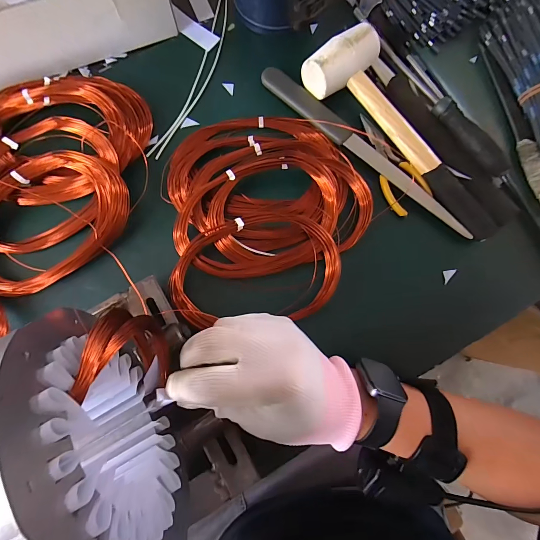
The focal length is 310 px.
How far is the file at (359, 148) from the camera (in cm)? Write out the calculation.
Opposite edges: (263, 70), (473, 238)
Actual size ~ 29.0 cm
Size in the image = sqrt((473 - 263)**2 + (238 - 70)**2) = 269 px
Distance from the camera = focal length * actual size / size in the image = 310 * 29.0 / 269 = 33.4 cm
